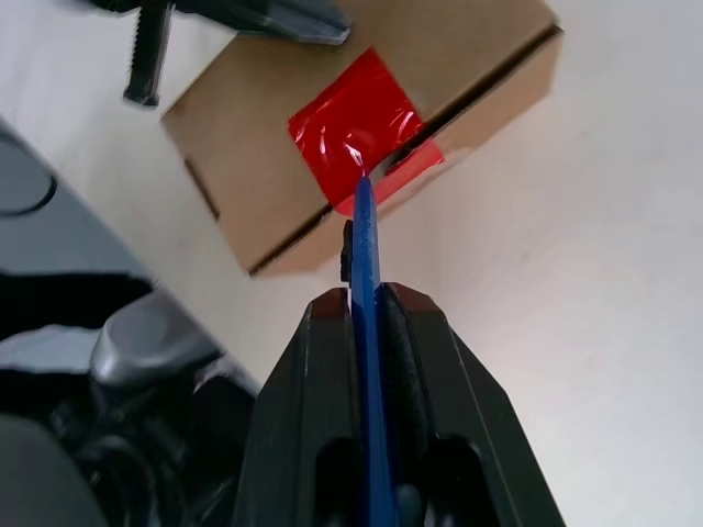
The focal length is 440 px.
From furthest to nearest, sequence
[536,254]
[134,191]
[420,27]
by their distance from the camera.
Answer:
1. [134,191]
2. [536,254]
3. [420,27]

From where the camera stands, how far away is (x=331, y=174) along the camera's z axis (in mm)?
140

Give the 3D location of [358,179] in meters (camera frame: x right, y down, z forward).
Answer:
(0.005, -0.026, 0.136)

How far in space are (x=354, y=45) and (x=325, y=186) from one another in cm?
4.6

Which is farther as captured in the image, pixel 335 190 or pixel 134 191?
pixel 134 191

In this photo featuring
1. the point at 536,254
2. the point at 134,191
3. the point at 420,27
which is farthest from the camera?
the point at 134,191

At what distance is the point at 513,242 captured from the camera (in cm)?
20.4

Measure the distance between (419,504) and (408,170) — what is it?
0.378ft

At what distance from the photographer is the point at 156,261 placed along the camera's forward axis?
0.294 m

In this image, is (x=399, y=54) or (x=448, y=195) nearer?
(x=399, y=54)

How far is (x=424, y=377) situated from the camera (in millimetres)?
63

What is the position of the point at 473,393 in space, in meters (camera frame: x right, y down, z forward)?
(0.019, 0.019, 0.062)

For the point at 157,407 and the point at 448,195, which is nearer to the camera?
the point at 448,195

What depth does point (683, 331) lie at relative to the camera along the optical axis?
0.177 metres

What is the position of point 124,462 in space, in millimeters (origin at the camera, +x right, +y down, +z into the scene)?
(-183, 168, 360)

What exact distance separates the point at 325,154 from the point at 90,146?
0.271 meters

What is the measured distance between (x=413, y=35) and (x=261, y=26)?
0.048 metres

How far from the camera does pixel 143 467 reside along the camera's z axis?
0.363m

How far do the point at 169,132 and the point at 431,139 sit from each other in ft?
0.354

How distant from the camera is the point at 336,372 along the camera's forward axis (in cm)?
6.3

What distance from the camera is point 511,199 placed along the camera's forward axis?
0.203 m

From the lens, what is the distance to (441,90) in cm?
12.9

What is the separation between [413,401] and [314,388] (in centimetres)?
1.4
